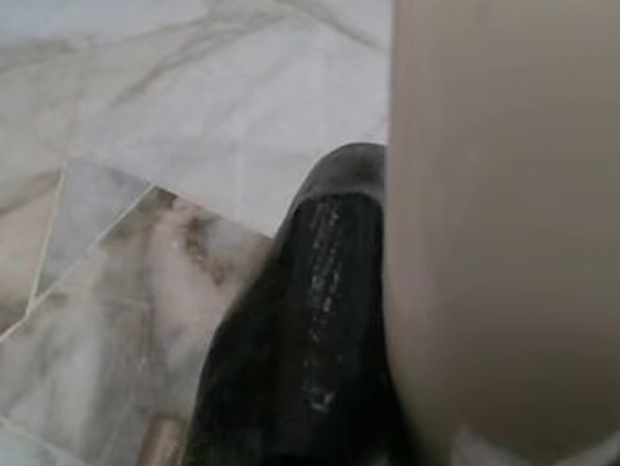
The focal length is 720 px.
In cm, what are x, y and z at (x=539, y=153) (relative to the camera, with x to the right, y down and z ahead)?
(2.2, -0.8, 6.7)

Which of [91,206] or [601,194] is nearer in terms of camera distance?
[601,194]

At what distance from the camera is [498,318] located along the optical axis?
0.269 ft

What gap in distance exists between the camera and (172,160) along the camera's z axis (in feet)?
3.032

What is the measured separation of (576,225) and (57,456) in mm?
768

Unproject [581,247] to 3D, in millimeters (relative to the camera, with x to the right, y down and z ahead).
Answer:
(28, 1, 72)

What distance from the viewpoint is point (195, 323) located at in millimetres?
824

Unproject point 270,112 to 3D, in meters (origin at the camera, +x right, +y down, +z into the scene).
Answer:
(-0.052, -0.162, 0.961)

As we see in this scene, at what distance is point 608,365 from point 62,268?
0.836 meters

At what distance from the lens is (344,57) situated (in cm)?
101.1

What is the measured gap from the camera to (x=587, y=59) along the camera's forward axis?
61 mm

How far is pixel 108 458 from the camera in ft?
2.469

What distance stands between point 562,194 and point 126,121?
0.933 metres

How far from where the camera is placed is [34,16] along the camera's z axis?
1041mm

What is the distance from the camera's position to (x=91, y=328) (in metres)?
0.822

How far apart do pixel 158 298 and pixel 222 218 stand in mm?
121

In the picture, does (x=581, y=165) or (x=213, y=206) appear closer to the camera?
(x=581, y=165)

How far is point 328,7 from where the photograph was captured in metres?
1.064

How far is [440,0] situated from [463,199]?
2.1 cm

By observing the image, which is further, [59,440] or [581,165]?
[59,440]

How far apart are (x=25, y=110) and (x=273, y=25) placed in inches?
14.08
